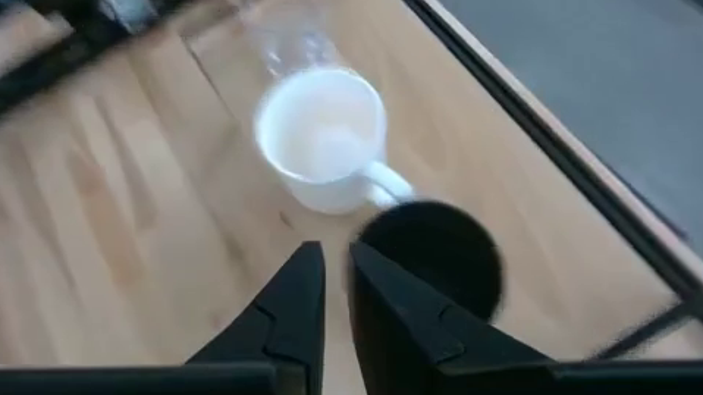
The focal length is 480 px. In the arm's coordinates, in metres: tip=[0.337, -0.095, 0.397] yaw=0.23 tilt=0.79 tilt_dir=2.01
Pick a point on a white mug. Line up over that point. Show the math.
White mug: pixel (320, 122)
Going straight down, the gripper lands at: (396, 360)
Error right in the picture ≈ -0.040 m
Error up in the picture ≈ 0.162 m
Picture right, in the arm's axes = (cos(yaw), sin(yaw)) = (cos(0.23), sin(0.23)) = (0.974, 0.228)
Picture up, in the arm's axes = (-sin(yaw), cos(yaw)) = (-0.228, 0.974)
Move = error right × picture right + error up × picture up = -0.040 × (0.974, 0.228) + 0.162 × (-0.228, 0.974) = (-0.076, 0.149) m
New position = tip + move = (0.337, -0.095) + (-0.076, 0.149) = (0.261, 0.054) m
Distance to move = √((-0.076)² + 0.149²) = 0.167 m
Lined up already (within 0.02 m)? 0.167 ≥ 0.02, so no
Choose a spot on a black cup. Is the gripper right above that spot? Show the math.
Black cup: pixel (424, 234)
Going straight down, the gripper lands at: (396, 360)
Error right in the picture ≈ 0.025 m
Error up in the picture ≈ 0.052 m
Picture right, in the arm's axes = (cos(yaw), sin(yaw)) = (cos(0.23), sin(0.23)) = (0.974, 0.228)
Picture up, in the arm's axes = (-sin(yaw), cos(yaw)) = (-0.228, 0.974)
Move = error right × picture right + error up × picture up = 0.025 × (0.974, 0.228) + 0.052 × (-0.228, 0.974) = (0.012, 0.056) m
New position = tip + move = (0.337, -0.095) + (0.012, 0.056) = (0.349, -0.039) m
Distance to move = √(0.012² + 0.056²) = 0.057 m
Lined up (within 0.02 m)? 0.057 ≥ 0.02, so no
